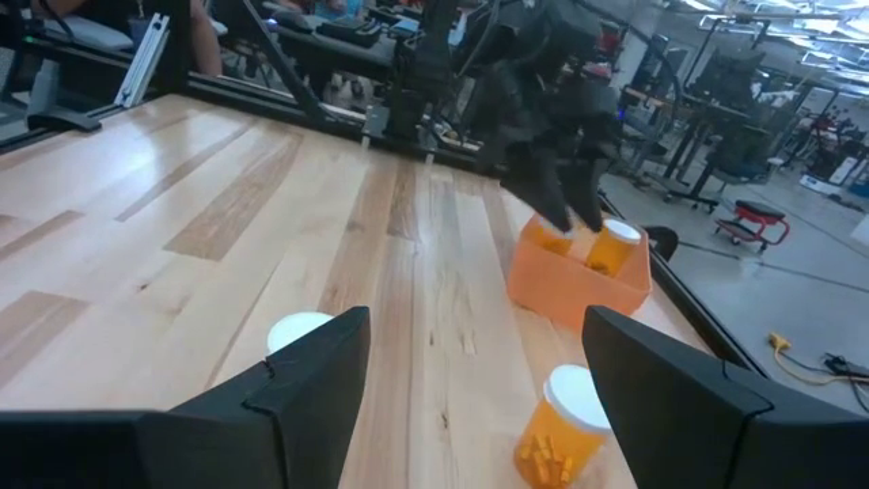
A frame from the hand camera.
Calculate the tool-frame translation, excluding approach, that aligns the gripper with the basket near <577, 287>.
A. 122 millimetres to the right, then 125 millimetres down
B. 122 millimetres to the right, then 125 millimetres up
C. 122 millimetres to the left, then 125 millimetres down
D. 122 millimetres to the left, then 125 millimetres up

A

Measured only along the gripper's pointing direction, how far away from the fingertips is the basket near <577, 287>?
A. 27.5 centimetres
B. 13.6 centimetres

A

